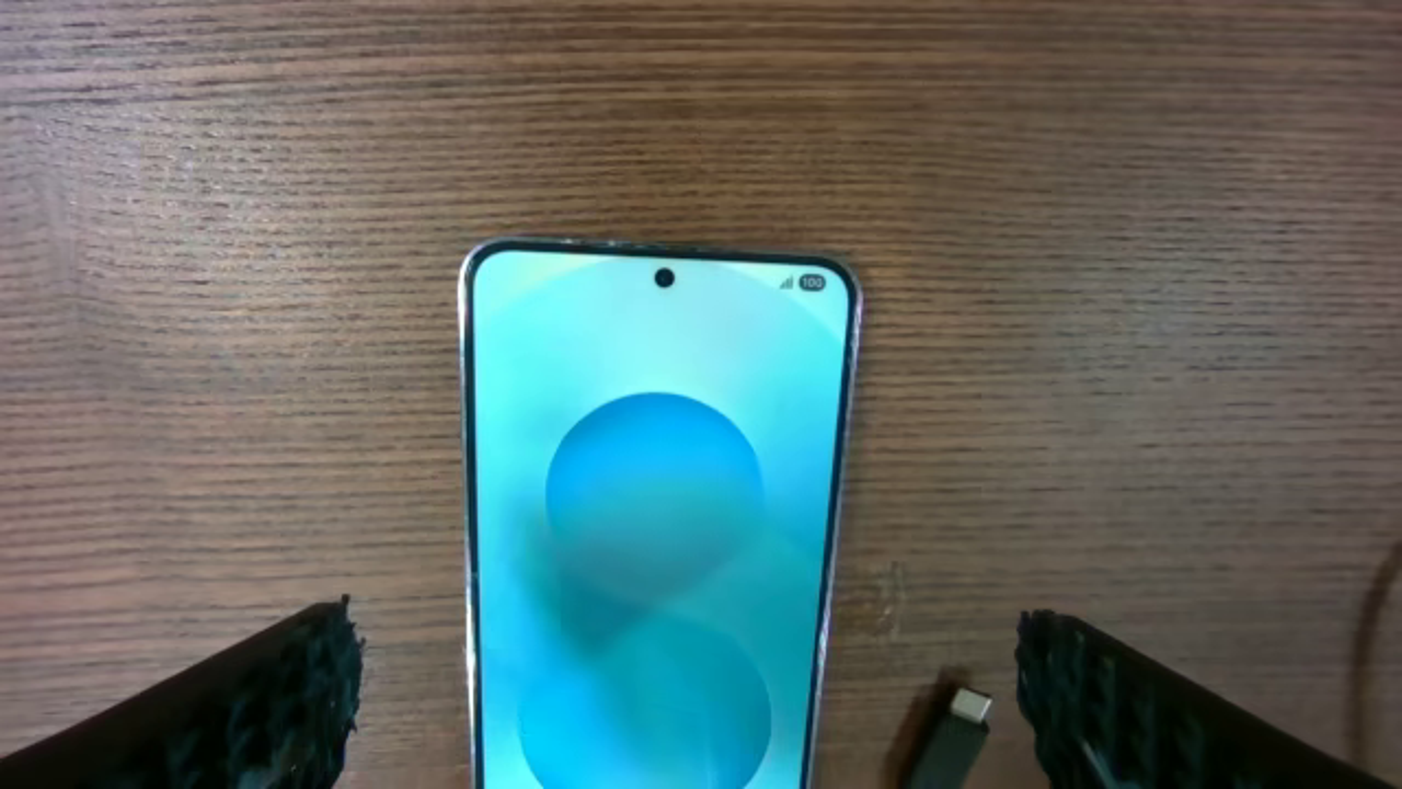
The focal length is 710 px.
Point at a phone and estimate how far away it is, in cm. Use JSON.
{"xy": [660, 360], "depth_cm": 12.7}
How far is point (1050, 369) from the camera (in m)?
0.14
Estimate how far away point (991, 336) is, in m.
0.14
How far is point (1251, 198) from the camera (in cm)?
14.0
